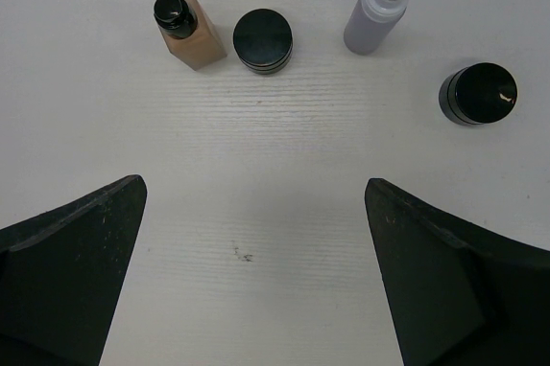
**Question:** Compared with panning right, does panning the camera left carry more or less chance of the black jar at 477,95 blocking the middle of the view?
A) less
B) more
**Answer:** A

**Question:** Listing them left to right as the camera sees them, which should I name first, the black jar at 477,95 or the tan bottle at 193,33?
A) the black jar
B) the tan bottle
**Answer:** B

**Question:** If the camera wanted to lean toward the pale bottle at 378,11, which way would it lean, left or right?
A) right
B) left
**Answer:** A

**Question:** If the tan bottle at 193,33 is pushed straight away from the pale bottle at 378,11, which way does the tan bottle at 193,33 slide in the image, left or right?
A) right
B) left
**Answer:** B

